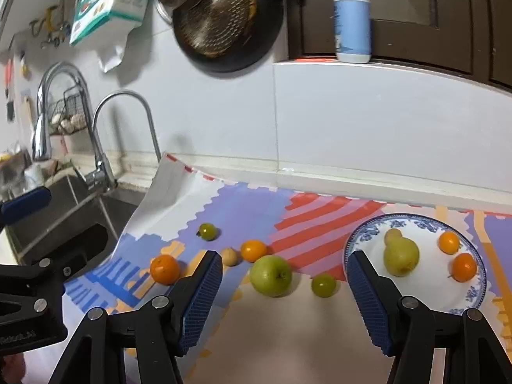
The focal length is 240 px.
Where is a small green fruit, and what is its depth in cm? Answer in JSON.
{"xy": [323, 285], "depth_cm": 25.5}
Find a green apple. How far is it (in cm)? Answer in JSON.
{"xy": [271, 275], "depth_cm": 25.1}
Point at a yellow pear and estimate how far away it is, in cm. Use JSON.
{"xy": [399, 256], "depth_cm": 26.1}
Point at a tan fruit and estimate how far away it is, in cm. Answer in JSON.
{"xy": [230, 256], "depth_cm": 30.5}
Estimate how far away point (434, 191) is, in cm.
37.6
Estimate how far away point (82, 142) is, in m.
0.693
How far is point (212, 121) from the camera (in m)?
0.464
